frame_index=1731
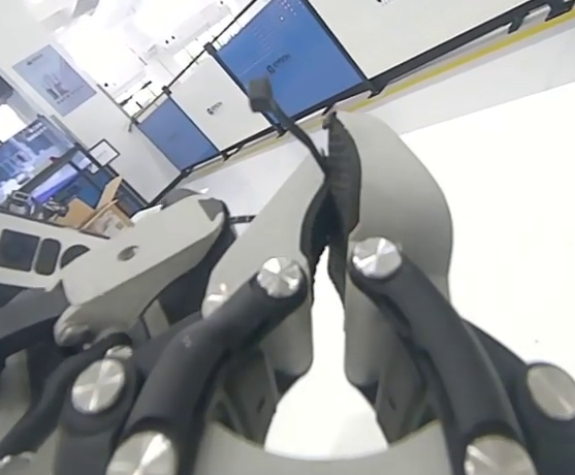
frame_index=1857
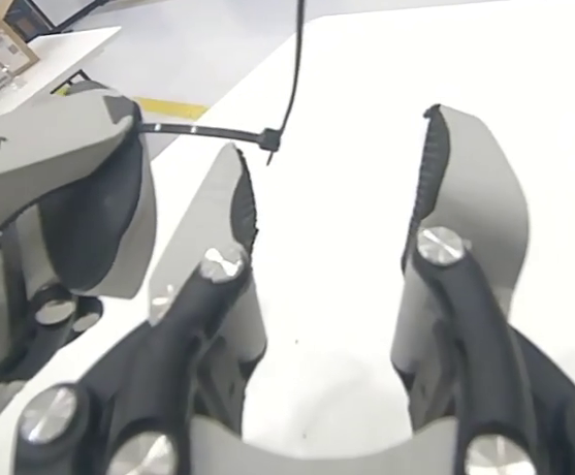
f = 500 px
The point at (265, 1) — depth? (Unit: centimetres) 246
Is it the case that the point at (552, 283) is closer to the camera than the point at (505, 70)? yep
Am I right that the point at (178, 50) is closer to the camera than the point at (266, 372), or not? nope
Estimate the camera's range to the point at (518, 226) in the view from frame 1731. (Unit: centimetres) 35
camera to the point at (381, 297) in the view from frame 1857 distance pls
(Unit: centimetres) 29
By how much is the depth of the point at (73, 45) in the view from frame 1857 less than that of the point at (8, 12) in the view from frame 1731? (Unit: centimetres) 326
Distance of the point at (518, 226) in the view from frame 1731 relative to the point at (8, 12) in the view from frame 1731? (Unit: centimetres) 573
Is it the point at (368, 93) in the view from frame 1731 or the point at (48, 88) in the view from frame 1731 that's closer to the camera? point at (368, 93) in the view from frame 1731
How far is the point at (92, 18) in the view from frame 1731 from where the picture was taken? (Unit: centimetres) 688
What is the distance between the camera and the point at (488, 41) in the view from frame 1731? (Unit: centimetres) 229
